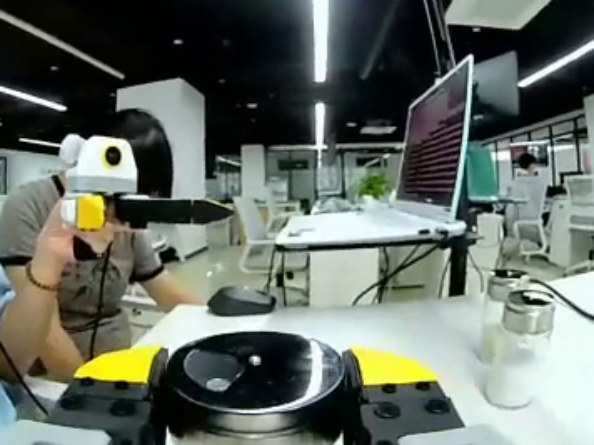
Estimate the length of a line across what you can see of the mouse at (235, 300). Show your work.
Real size ≈ 10.0 cm
Edge pixels: (207, 300), (276, 300)
Size in pixels = 276 − 207 = 69 px
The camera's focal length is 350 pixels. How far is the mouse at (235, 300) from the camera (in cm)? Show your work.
Depth = focal length × real size / size in pixels = 350 × 10.0 / 69 = 50.7 cm
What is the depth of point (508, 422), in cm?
16.7
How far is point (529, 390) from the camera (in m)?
0.172
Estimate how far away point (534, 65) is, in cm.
330.4
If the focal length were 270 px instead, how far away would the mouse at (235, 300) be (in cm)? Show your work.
Depth = focal length × real size / size in pixels = 270 × 10.0 / 69 = 39.1 cm
